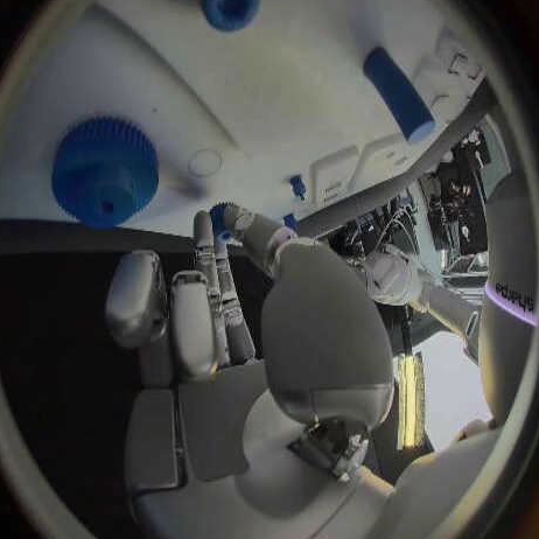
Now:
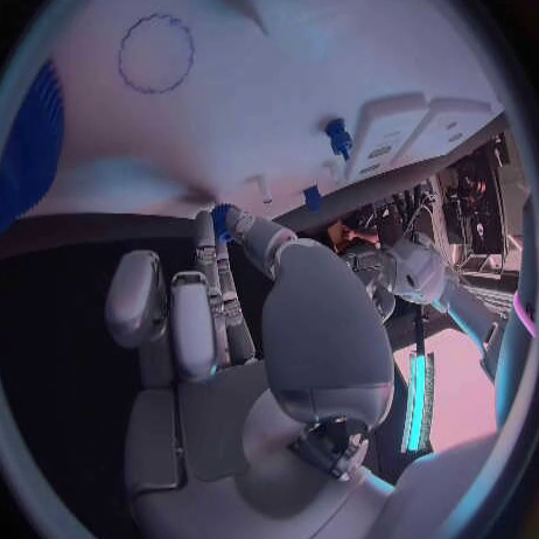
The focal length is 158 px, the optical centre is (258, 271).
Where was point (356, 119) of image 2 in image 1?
[309, 173]
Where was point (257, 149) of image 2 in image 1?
[247, 197]
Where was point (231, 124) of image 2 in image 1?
[234, 187]
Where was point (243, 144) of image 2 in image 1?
[239, 195]
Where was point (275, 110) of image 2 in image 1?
[257, 178]
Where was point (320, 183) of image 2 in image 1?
[294, 212]
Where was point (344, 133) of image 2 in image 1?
[301, 183]
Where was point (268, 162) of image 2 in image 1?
[254, 203]
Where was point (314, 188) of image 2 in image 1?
[290, 215]
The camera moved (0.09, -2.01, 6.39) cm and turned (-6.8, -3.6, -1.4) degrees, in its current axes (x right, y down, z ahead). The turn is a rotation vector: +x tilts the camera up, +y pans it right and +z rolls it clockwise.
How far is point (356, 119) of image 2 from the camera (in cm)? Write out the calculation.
In image 1: (309, 173)
Lens distortion: too large to triangulate
Depth by eye: about 7.4 cm
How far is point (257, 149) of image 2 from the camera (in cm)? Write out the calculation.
In image 1: (247, 197)
Lens distortion: too large to triangulate
Depth by eye: about 8.9 cm
